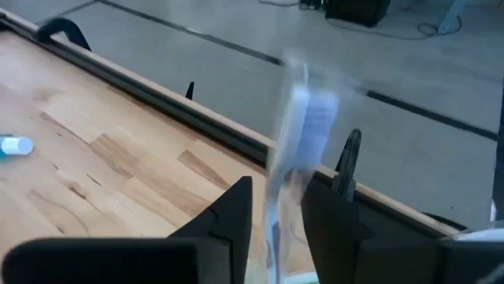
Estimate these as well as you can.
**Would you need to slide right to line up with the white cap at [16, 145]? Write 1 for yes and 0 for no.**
0

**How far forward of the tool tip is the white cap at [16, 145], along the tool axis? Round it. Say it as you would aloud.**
Eight inches

